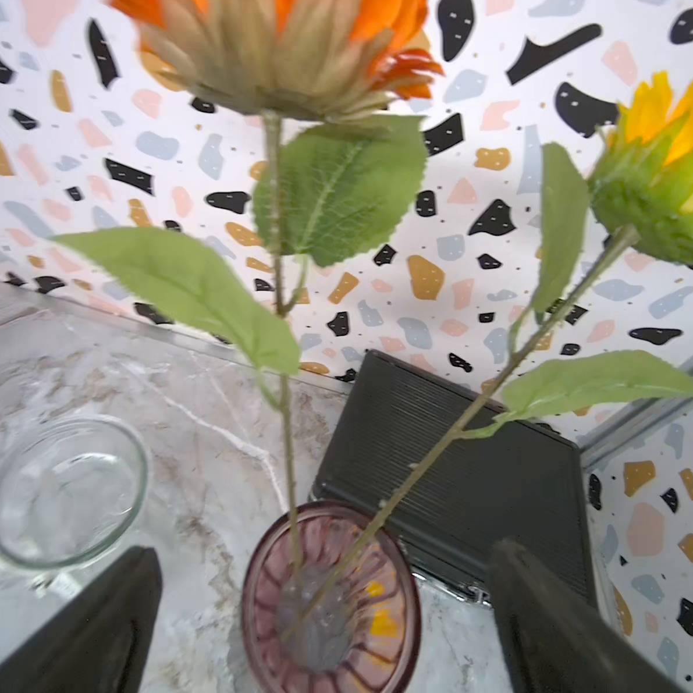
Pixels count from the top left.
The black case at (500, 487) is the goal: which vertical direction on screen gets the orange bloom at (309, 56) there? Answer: down
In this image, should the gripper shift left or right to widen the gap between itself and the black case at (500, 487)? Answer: left
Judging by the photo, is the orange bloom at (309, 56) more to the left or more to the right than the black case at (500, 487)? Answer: left
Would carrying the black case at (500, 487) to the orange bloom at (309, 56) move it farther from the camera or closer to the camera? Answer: closer
